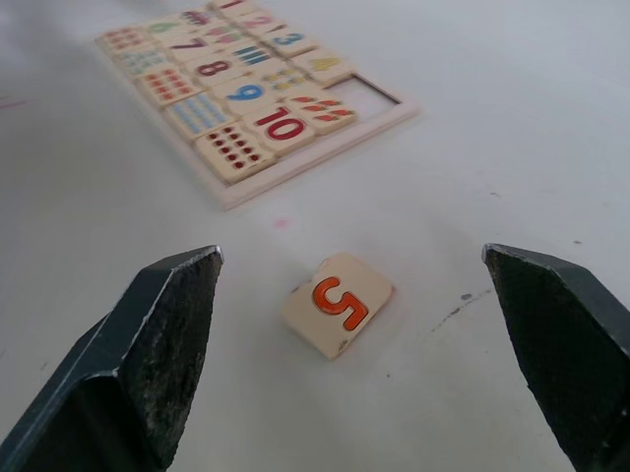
- the tile seen at (x=331, y=309) grasp width (centimetres): 2.6
- which farther the tile seen at (x=331, y=309) vs the puzzle board: puzzle board
